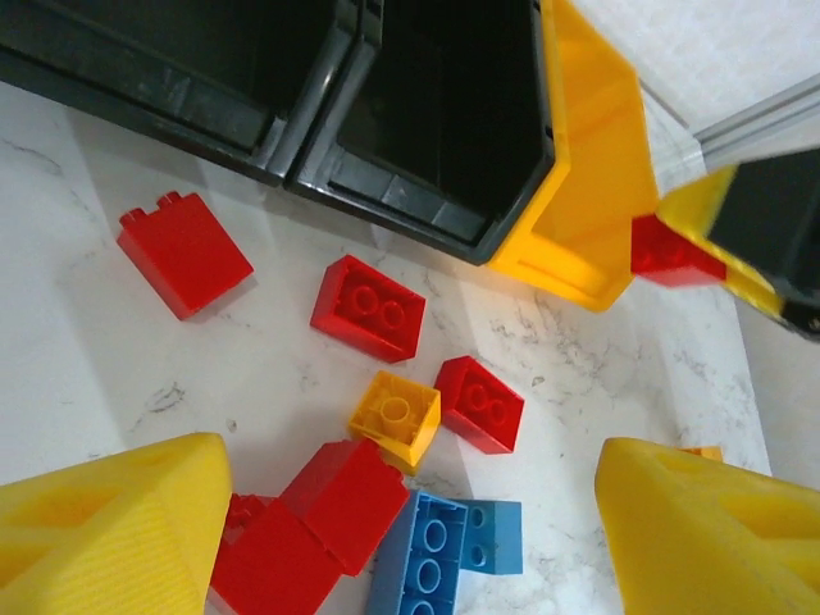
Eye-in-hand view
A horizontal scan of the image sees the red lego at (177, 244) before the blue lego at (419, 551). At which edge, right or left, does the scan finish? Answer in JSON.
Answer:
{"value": "right"}
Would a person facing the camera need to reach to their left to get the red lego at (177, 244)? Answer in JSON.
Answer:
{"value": "no"}
